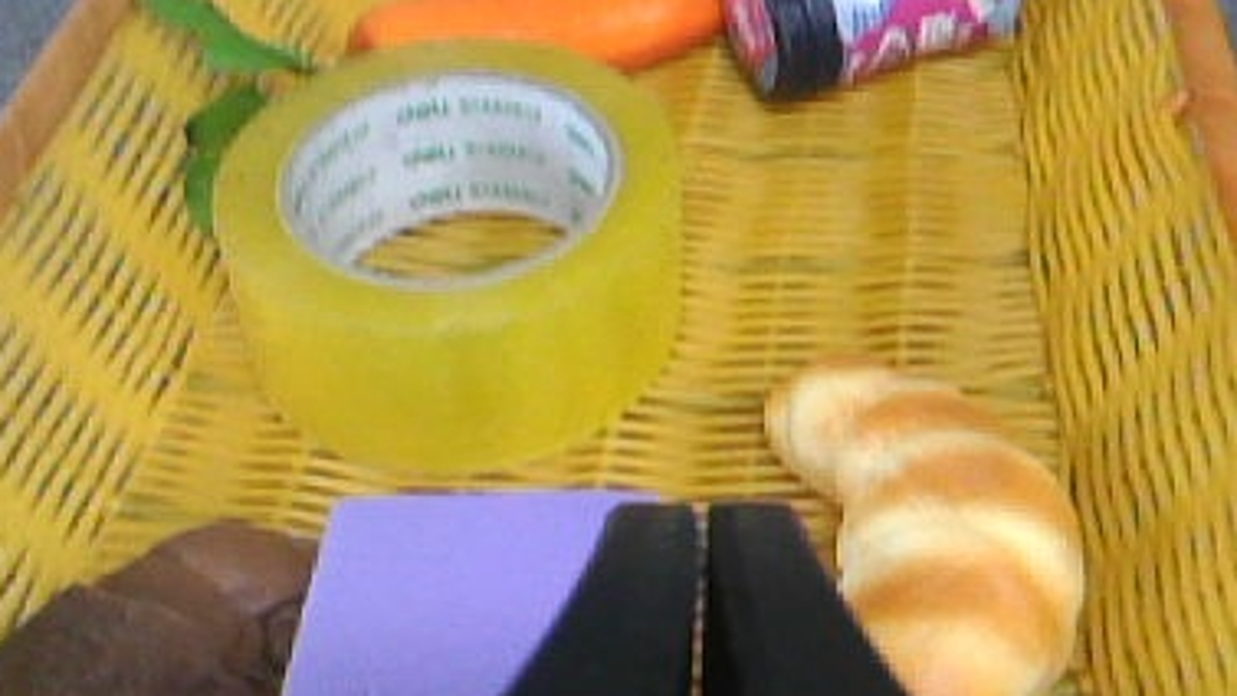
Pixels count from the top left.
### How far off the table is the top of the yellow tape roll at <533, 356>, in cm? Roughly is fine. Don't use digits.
Five centimetres.

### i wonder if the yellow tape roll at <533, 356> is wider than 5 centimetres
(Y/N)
Y.

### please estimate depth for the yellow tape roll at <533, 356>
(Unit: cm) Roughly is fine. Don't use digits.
Thirty-six centimetres.

